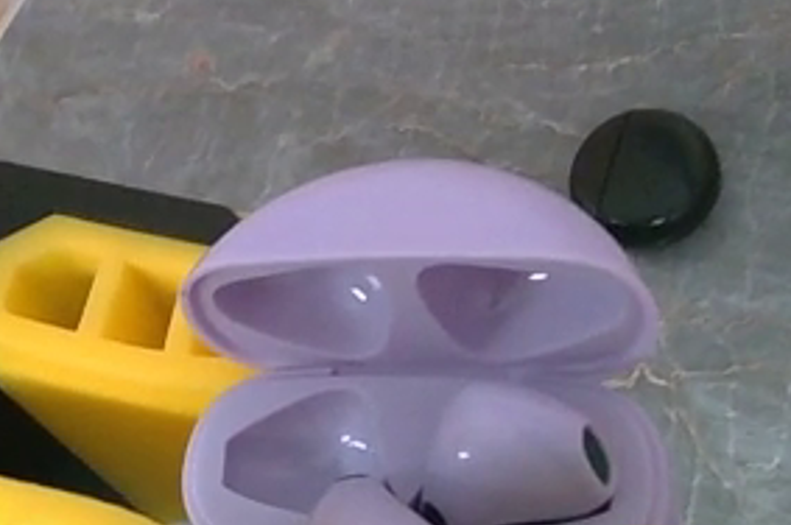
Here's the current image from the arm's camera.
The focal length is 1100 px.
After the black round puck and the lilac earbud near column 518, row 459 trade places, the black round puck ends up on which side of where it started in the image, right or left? Left
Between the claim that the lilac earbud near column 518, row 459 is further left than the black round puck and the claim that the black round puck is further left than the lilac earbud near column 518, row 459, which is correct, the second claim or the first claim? The first claim
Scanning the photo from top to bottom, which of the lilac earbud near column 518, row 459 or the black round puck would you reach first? The black round puck
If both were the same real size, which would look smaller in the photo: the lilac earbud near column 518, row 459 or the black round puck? The black round puck
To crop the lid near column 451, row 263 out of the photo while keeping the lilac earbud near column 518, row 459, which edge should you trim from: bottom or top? Top
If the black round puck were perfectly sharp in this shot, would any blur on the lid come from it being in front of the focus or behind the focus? In front of the focus
